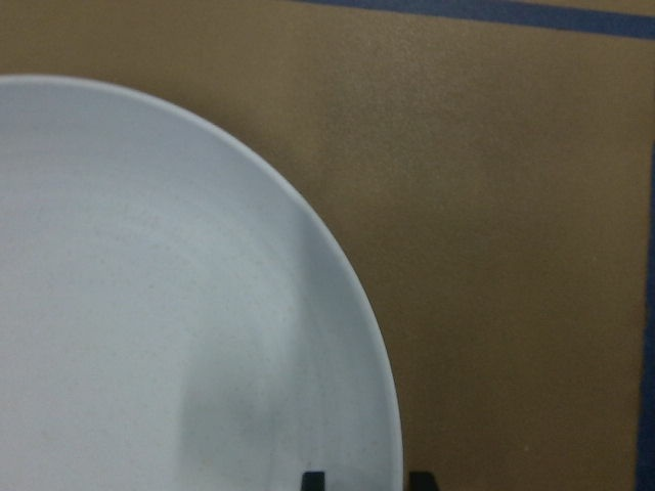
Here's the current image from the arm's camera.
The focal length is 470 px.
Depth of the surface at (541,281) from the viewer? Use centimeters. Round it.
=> The surface at (541,281) lies at roughly 17 cm from the camera.
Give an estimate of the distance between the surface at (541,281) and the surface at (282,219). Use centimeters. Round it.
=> The real-world distance between the surface at (541,281) and the surface at (282,219) is approximately 9 cm.
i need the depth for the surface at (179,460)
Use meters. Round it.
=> The camera is separated from the surface at (179,460) by 0.16 m.
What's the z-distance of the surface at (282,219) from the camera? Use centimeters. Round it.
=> The camera sees the surface at (282,219) at a depth of 16 cm.
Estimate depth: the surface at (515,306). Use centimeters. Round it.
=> The distance between the lens and the surface at (515,306) is 17 cm.
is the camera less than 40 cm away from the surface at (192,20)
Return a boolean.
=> true
